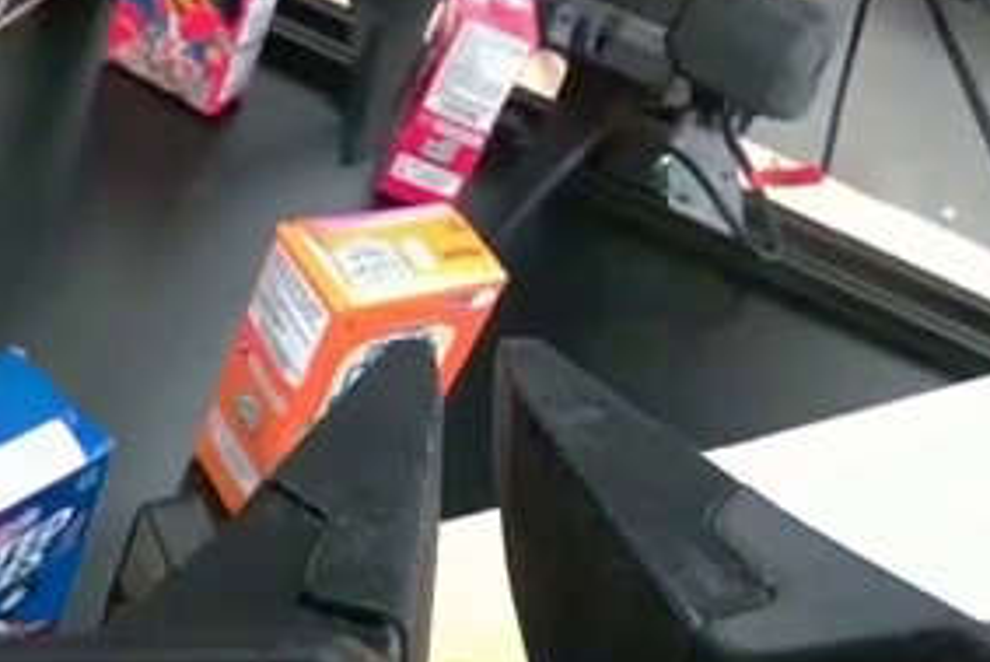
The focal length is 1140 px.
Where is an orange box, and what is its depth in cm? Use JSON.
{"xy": [383, 278], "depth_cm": 36.8}
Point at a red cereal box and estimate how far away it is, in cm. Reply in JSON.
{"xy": [484, 19], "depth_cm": 56.3}
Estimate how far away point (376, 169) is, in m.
0.642
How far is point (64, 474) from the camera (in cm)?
27.1
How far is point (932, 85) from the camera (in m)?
3.582
